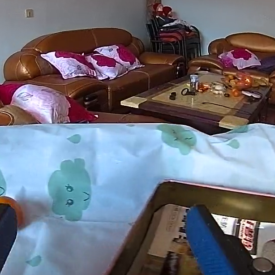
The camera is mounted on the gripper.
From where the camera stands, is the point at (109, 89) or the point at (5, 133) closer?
the point at (5, 133)
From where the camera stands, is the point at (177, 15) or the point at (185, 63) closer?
the point at (185, 63)
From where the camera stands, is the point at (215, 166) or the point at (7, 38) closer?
the point at (215, 166)
